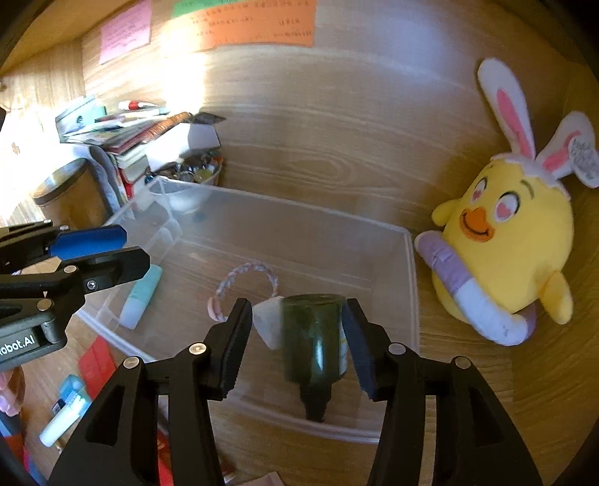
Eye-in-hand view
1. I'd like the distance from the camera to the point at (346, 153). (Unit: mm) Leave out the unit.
255
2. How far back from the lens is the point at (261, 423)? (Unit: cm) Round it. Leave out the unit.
13
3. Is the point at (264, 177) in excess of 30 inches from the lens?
no
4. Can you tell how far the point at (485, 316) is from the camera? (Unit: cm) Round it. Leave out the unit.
13
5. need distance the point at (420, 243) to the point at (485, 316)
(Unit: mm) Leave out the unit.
103
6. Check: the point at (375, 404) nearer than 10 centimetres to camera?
no
